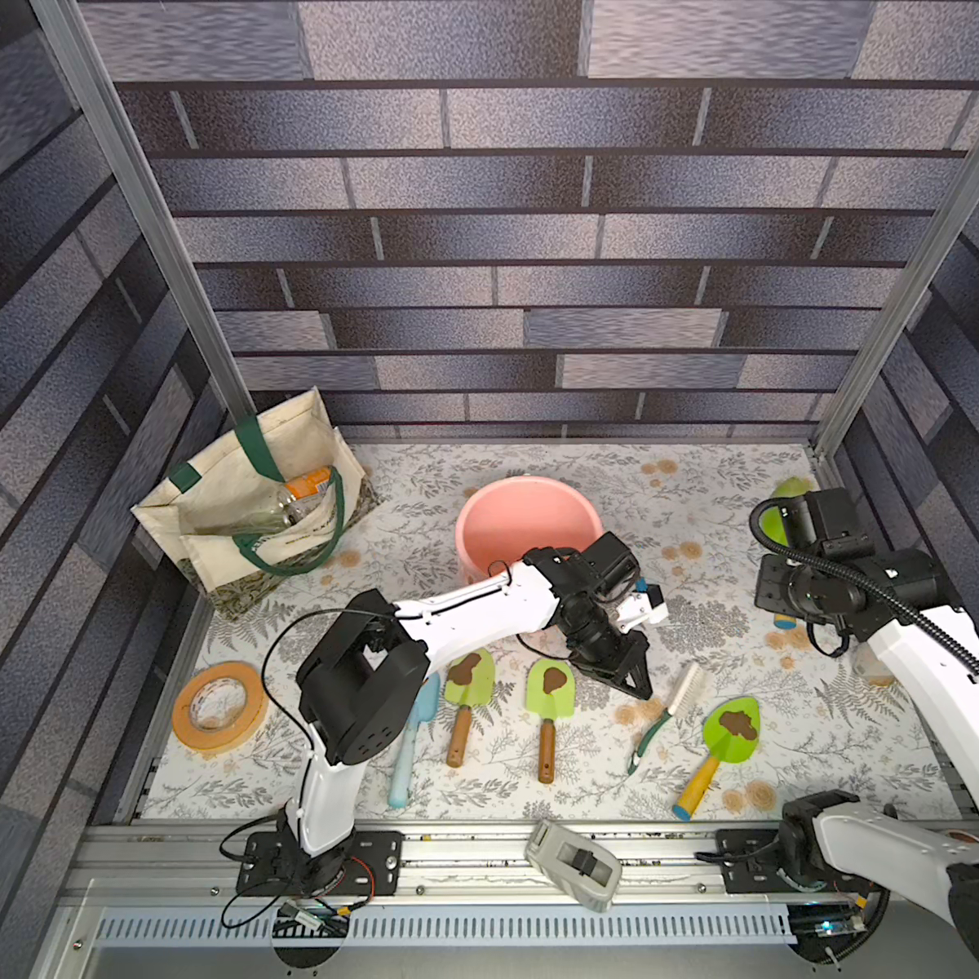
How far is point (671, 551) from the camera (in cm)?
106.5
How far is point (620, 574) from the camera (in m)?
0.722
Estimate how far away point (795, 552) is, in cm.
60.1
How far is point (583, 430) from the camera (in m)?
1.258
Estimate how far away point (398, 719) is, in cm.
51.3
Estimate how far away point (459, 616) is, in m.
0.543
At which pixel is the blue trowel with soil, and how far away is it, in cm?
(406, 748), 83.8 cm
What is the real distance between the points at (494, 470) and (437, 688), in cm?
46.6
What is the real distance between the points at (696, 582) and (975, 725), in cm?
59.4
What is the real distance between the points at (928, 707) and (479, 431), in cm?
94.5
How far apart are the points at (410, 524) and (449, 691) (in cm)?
33.5
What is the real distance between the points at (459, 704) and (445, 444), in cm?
55.5
